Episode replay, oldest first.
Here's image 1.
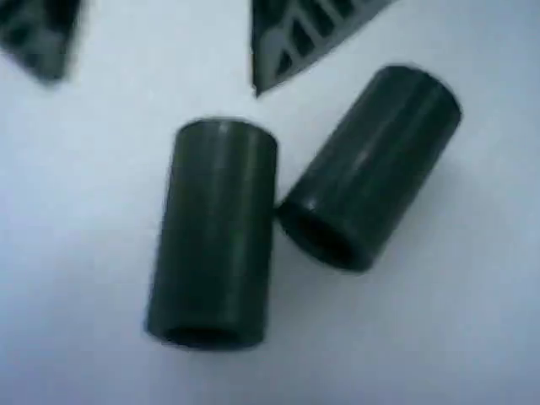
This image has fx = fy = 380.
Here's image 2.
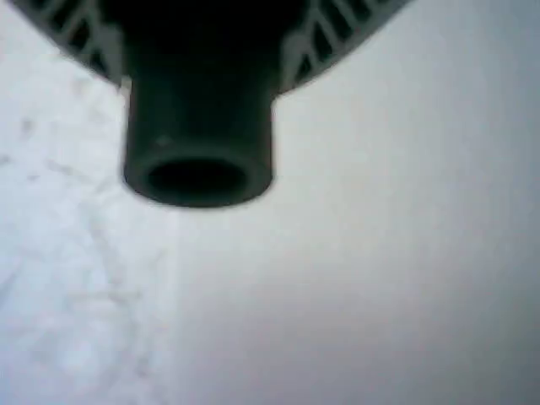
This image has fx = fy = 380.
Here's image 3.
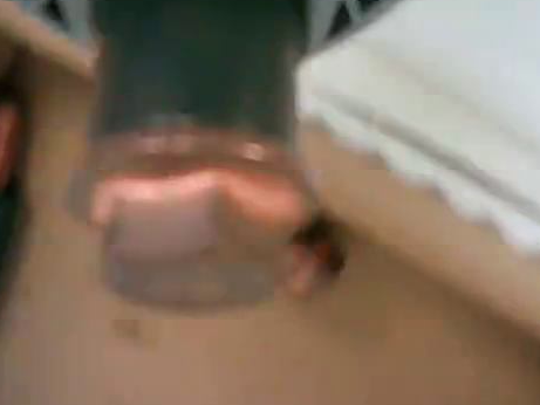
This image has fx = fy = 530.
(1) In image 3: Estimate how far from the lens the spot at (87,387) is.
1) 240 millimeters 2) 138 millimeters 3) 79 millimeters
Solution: 1) 240 millimeters
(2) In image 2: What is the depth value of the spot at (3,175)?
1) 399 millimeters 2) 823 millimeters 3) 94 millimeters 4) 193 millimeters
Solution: 4) 193 millimeters
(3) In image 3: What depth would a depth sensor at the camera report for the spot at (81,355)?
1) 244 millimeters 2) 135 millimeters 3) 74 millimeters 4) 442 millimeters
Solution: 1) 244 millimeters
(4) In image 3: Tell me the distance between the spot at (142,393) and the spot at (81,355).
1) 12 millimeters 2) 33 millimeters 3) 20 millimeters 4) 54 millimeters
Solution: 2) 33 millimeters
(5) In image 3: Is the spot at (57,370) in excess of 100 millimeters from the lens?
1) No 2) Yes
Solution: 2) Yes
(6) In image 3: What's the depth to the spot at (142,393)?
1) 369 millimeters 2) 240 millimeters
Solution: 2) 240 millimeters
